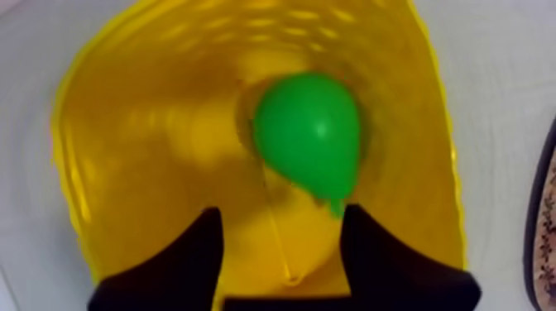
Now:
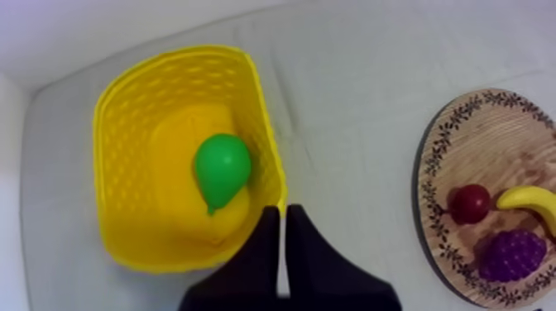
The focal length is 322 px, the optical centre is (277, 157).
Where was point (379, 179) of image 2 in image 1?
[511, 177]
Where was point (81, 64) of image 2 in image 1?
out of view
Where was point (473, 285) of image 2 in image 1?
out of view
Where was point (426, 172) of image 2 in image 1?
out of view
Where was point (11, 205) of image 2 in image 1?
out of view
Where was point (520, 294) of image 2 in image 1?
out of view
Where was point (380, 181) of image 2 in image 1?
[511, 180]
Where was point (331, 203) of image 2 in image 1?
hidden
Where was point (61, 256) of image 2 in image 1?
[48, 288]
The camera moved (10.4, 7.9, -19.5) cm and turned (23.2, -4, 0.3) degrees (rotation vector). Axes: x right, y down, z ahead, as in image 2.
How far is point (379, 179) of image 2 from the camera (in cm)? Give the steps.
In image 1: (511, 177)
Lens distortion: too large to triangulate
Estimated depth ~ 39.2 cm
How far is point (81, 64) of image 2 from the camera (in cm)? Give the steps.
In image 1: out of view, so can't triangulate
Estimated depth ~ 47.5 cm
